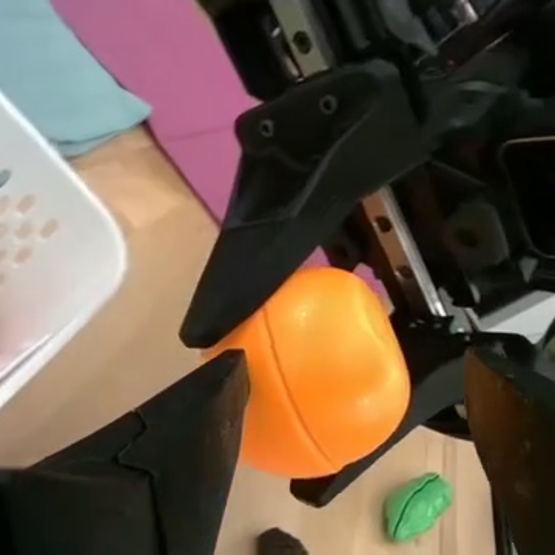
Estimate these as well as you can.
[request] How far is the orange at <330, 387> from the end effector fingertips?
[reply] The Euclidean distance from the gripper fingertips to the orange at <330, 387> is 0.3 in.
